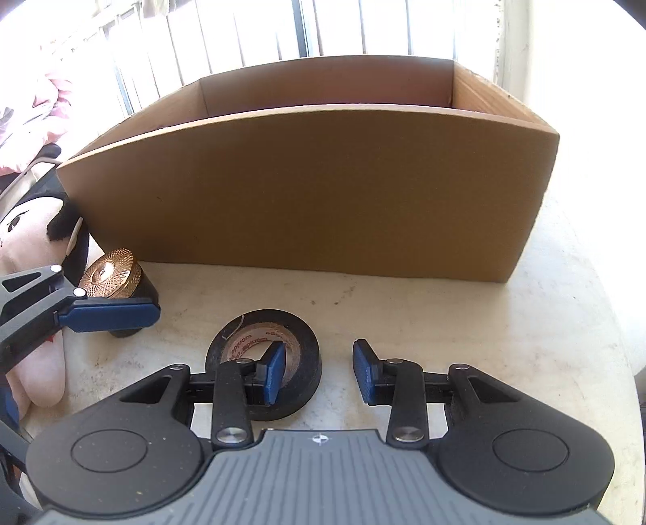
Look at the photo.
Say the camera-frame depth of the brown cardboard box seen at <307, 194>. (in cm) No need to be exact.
Approx. 16 cm

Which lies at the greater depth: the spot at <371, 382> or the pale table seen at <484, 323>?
The pale table seen at <484, 323>

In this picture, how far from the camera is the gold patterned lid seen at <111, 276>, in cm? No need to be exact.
Approx. 17 cm

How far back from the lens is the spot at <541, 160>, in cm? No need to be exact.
Approx. 11 cm

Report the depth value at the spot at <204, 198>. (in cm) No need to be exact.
Approx. 17 cm

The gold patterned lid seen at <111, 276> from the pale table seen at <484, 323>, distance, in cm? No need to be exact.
Approx. 24 cm

